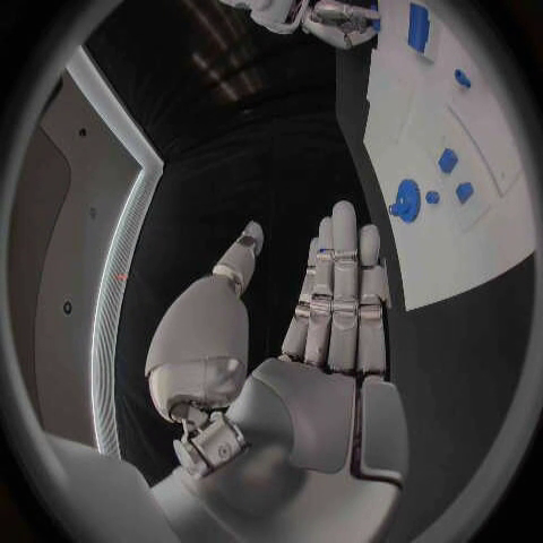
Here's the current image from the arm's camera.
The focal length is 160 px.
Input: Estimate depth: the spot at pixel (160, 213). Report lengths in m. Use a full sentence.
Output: The camera sees the spot at pixel (160, 213) at a depth of 1.160 metres.
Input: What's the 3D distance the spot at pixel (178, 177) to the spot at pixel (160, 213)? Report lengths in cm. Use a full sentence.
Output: The spot at pixel (178, 177) and the spot at pixel (160, 213) sit about 33.1 centimetres from each other.
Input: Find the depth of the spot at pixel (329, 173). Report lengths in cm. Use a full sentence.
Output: The camera is separated from the spot at pixel (329, 173) by 78.8 centimetres.
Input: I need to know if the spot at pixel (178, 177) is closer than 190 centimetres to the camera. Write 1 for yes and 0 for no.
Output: 1
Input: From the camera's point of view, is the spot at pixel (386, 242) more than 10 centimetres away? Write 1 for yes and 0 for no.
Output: 1
